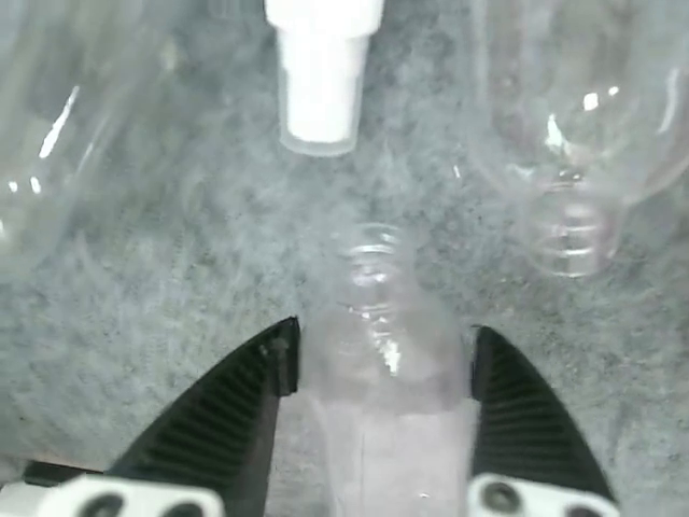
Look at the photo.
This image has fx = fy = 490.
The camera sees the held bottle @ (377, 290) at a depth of 144 millimeters.
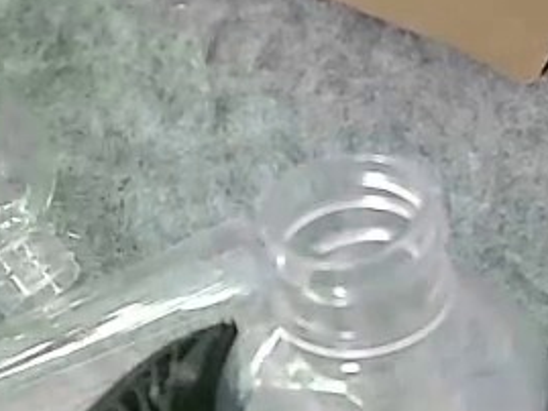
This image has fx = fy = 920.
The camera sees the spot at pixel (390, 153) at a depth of 224 millimeters.
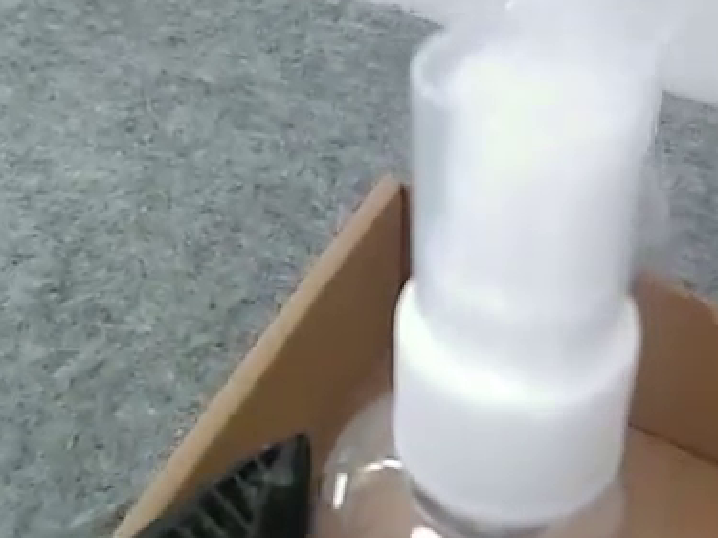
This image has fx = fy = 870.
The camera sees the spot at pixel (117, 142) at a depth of 289 millimeters.
